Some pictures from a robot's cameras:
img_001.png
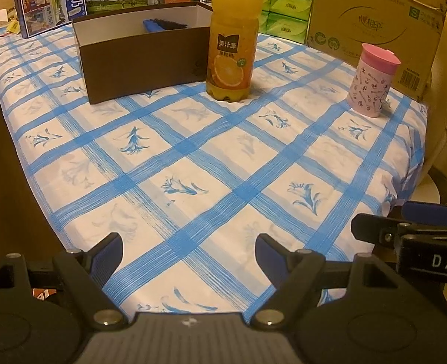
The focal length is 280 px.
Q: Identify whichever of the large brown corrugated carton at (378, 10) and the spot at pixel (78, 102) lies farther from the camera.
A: The large brown corrugated carton at (378, 10)
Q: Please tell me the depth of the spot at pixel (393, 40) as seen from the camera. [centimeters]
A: 57.7 cm
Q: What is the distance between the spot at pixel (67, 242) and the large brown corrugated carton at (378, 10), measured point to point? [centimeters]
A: 85.0 cm
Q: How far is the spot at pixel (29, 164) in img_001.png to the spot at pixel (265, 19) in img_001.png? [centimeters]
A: 79.9 cm
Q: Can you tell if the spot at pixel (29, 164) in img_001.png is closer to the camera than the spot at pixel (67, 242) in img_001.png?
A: No
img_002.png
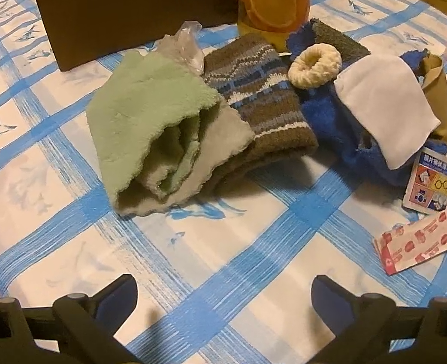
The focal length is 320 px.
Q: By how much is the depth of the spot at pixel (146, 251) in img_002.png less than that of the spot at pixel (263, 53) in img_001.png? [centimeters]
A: 48.6 cm
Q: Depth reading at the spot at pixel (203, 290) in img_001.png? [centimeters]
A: 26.3 cm
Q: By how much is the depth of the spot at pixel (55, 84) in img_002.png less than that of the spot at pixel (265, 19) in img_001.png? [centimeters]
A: 45.7 cm
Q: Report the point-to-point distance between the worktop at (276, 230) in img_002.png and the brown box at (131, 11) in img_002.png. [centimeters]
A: 29.6 cm
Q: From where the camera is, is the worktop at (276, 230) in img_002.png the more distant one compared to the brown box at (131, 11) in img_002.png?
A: No
